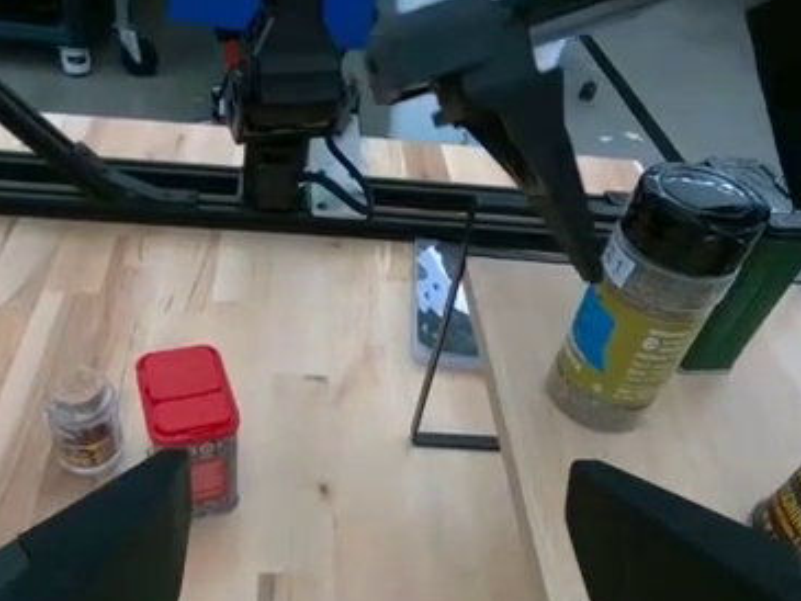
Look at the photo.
If you index the photo as a matrix with rows counted from the top, does the lid at (696, 216) sit in an earlier row than the small jar at (82, 404)?
yes
To set a sponge in the same half of the image as the lid at (696, 216), should the robot put it in the left or right half?
right
A caption banner slides in from one edge of the photo. From which edge, top or bottom, must it come to cover the lid at (696, 216) before the small jar at (82, 404)?
top
If the wrist camera rolled 180 degrees about its lens axis, on which side of the small jar at (82, 404) would the lid at (696, 216) appear, left or right?
left
For the lid at (696, 216) and the small jar at (82, 404) to be equally far from the camera by moving only the small jar at (82, 404), should the small jar at (82, 404) go away from the camera or toward the camera?
toward the camera
Is it false that the small jar at (82, 404) sits right of the photo's centre?
yes
